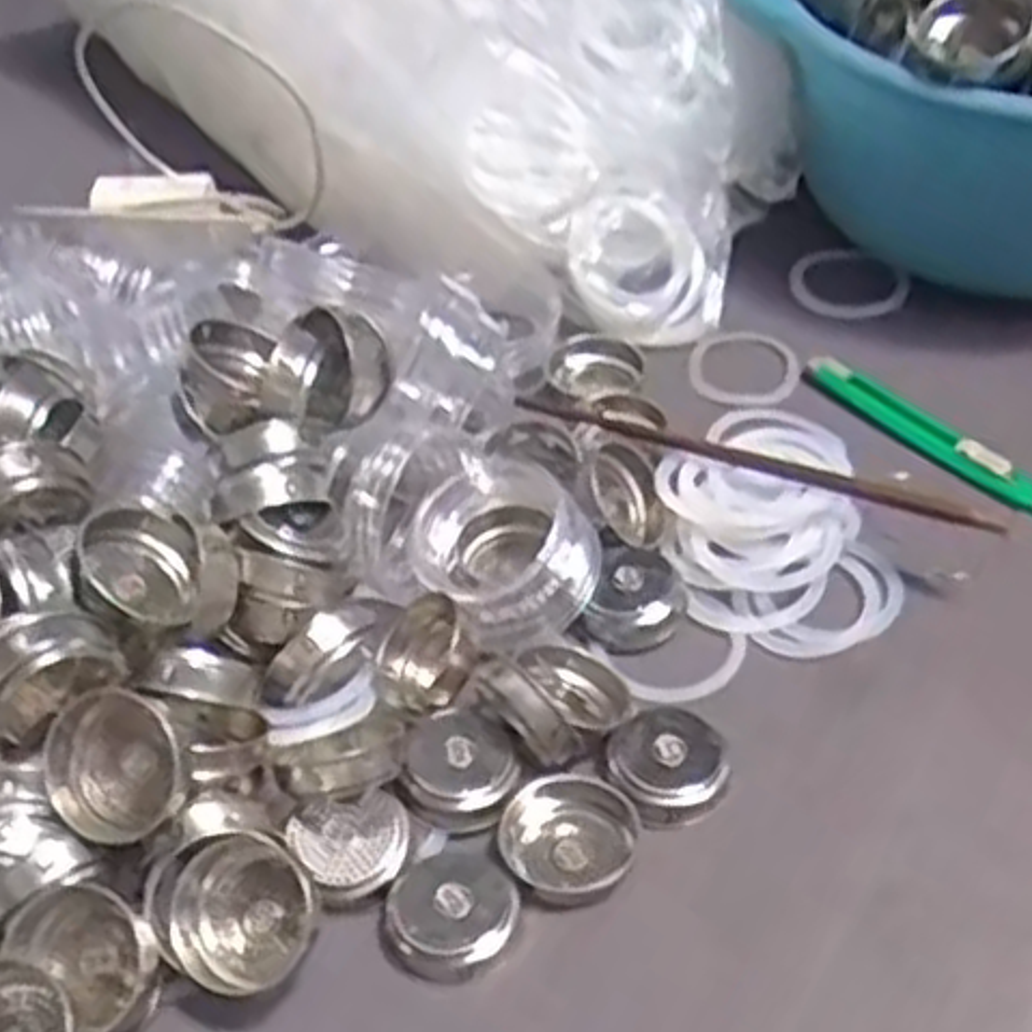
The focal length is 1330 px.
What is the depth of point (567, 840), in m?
0.43
